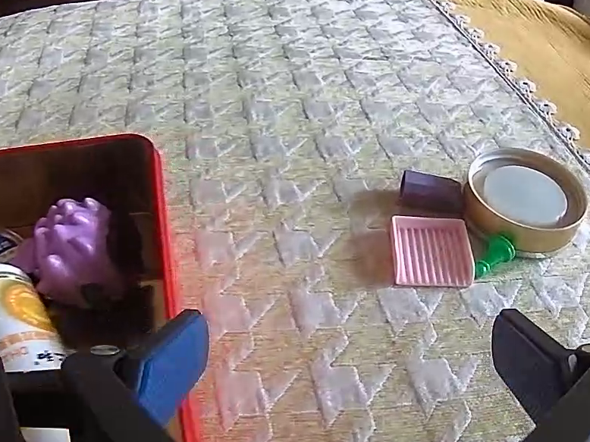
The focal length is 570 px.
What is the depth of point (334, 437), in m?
0.22
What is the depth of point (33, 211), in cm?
27.6
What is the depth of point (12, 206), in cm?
26.9
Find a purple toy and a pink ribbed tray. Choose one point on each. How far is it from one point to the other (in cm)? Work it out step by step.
Purple toy: at (68, 258), depth ≈ 22.2 cm
Pink ribbed tray: at (431, 251), depth ≈ 30.7 cm
Gap across the image ≈ 16.5 cm
Depth gap = 30.7 − 22.2 = 8.5 cm
Distance = √(gap across the image² + depth gap²) = √(16.5² + 8.5²) = 18.6 cm
